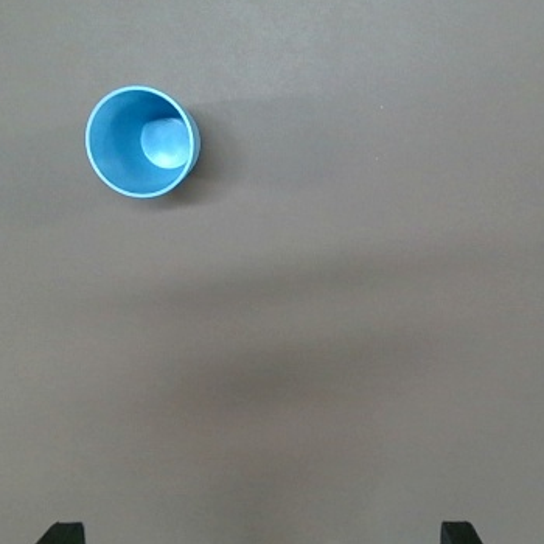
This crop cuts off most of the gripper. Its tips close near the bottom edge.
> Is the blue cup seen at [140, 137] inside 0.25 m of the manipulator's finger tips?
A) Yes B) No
B
